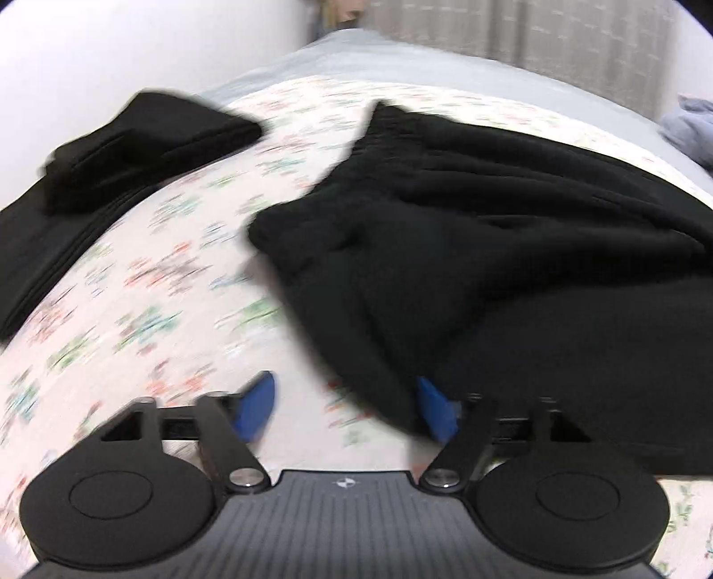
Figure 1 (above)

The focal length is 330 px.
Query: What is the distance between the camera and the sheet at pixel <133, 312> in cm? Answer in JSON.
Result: {"result_cm": 17.1}
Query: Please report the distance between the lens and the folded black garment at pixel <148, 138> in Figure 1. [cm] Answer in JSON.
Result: {"result_cm": 23.1}
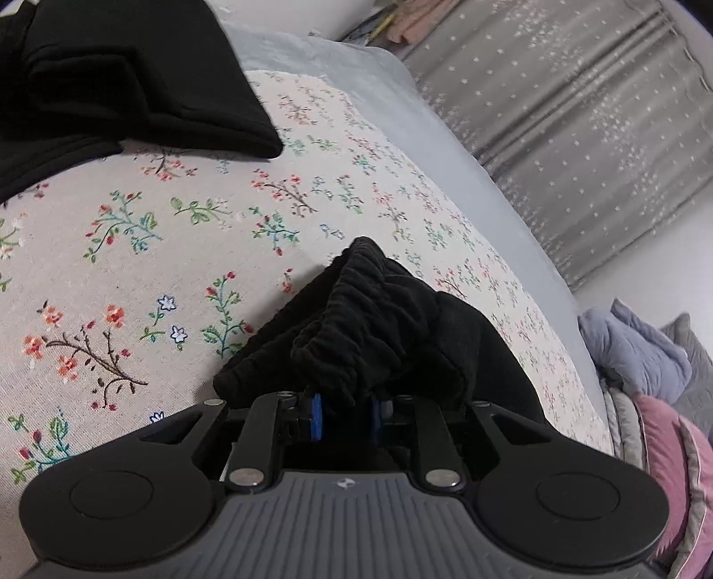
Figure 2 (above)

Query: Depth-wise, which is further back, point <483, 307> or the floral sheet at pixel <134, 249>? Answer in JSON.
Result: {"result": "point <483, 307>"}
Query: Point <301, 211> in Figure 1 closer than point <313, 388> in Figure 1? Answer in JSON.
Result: {"result": false}
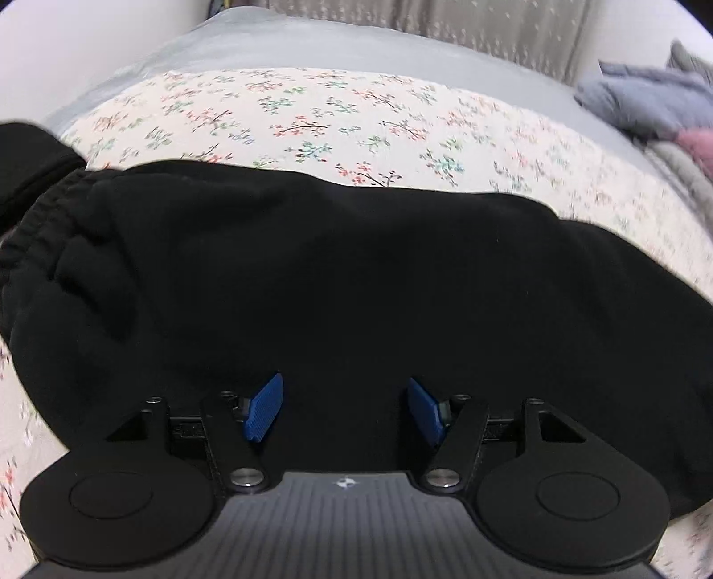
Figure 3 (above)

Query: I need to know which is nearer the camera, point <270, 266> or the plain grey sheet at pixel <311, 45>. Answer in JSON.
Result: {"result": "point <270, 266>"}
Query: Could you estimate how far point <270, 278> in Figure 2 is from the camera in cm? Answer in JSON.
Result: {"result_cm": 20.0}
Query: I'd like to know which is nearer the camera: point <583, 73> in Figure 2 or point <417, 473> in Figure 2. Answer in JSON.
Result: {"result": "point <417, 473> in Figure 2"}
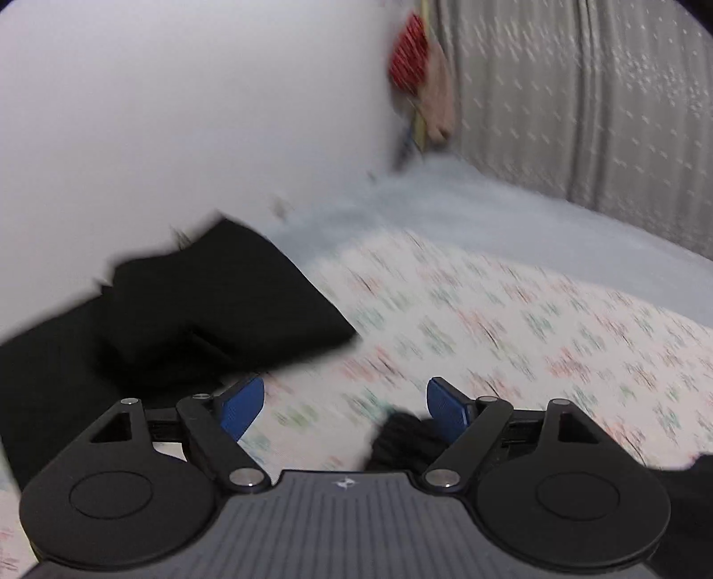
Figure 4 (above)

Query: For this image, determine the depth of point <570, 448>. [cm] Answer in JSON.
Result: {"result_cm": 6.1}
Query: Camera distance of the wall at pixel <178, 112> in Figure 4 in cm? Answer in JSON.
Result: {"result_cm": 81.5}
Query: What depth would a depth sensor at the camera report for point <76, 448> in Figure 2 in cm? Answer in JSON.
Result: {"result_cm": 8.8}
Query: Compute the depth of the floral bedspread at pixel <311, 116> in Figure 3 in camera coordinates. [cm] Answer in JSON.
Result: {"result_cm": 30.7}
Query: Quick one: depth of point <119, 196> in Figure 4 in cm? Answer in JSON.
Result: {"result_cm": 76.9}
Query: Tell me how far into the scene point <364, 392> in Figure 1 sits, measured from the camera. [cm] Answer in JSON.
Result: {"result_cm": 13.4}
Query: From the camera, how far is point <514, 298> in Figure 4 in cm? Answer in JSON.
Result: {"result_cm": 38.5}
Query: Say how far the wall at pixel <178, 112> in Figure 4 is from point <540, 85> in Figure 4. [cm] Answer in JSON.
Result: {"result_cm": 191.4}
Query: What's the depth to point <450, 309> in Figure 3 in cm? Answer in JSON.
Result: {"result_cm": 16.7}
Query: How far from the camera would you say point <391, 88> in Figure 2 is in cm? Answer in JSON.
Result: {"result_cm": 81.0}
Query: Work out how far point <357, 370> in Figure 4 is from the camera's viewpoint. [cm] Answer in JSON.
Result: {"result_cm": 28.8}
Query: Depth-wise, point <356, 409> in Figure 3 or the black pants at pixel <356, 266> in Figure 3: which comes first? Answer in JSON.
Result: {"result": "point <356, 409> in Figure 3"}
